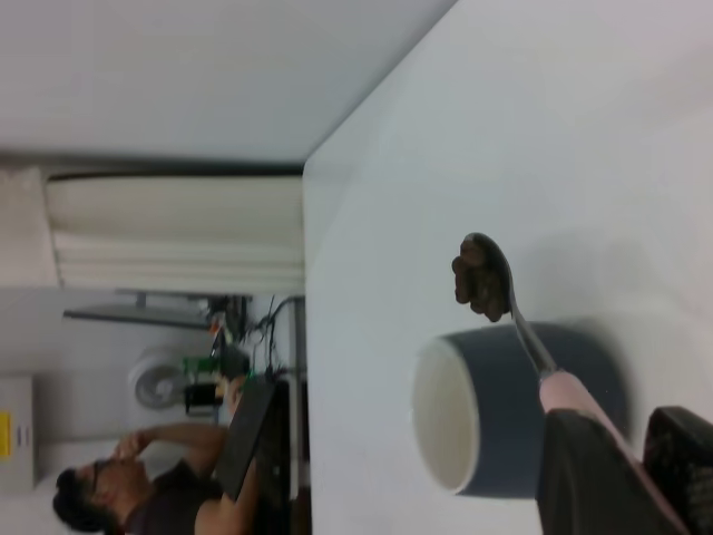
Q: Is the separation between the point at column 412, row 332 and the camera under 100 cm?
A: Yes
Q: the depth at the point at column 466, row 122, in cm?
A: 50.1 cm
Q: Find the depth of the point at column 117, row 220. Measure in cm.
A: 90.0 cm
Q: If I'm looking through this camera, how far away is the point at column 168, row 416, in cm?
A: 260.3 cm
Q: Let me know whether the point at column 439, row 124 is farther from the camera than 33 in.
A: No
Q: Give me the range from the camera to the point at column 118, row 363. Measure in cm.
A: 254.9 cm
